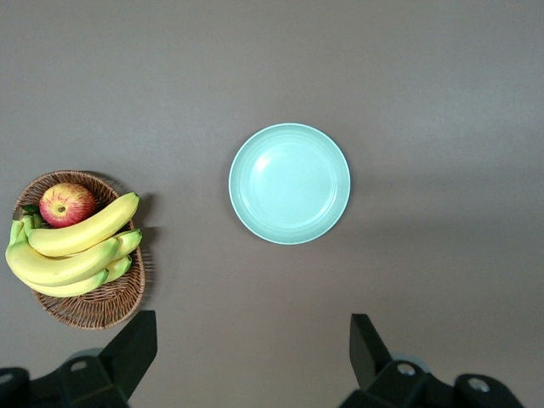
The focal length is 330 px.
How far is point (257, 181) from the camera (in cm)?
55.7
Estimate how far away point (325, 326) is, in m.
0.60
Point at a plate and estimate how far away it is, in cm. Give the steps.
Location: (289, 183)
Edges: (229, 184), (351, 184)
Span in pixels = 351 - 229 = 122 px
Real span ≈ 20.0 cm
Distance = focal length * real span / span in pixels = 330 * 20.0 / 122 = 54.1 cm
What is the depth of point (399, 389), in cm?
9.5
